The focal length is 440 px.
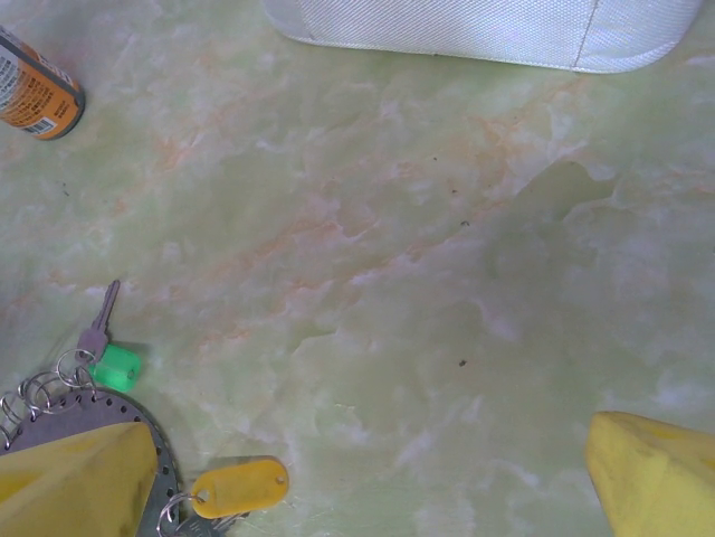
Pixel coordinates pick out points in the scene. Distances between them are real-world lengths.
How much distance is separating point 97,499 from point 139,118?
0.291 metres

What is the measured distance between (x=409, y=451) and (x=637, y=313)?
0.124 m

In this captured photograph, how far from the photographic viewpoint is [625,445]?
8.0 cm

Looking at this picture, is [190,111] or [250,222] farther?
[190,111]

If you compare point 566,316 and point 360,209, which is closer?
point 566,316

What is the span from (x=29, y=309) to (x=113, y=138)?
0.423 feet

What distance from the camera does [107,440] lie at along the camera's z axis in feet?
0.266

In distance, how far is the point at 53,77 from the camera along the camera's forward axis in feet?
0.961

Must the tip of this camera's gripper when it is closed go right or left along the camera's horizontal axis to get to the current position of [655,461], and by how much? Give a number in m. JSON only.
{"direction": "right", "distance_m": 0.048}

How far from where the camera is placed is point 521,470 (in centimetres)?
19.6

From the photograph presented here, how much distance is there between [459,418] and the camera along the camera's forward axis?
0.207m

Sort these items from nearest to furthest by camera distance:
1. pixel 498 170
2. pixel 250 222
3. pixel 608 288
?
pixel 608 288, pixel 498 170, pixel 250 222

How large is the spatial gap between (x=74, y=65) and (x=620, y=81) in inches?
14.85

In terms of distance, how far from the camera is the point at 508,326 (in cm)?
21.1

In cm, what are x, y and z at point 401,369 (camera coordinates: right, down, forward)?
(2.1, 5.0, 21.9)

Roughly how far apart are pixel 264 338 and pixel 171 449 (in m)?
0.080

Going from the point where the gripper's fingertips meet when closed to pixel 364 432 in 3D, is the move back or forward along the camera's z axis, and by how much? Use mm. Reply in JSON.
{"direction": "forward", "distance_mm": 123}

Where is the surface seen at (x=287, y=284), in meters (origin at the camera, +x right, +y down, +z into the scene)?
(-0.041, 0.009, 0.245)

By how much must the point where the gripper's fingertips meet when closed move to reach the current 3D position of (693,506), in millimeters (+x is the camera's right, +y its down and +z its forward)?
(48, -1, -28)

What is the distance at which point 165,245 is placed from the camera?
0.272m

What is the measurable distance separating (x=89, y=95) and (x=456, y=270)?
297mm

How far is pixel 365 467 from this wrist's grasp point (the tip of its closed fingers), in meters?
0.134

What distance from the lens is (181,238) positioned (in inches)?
10.62

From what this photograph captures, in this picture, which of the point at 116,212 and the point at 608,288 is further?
the point at 116,212

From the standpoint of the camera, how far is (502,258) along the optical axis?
22.0cm

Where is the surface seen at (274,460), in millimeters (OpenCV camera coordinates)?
(-45, 99, 224)

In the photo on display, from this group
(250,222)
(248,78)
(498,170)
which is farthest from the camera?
(248,78)
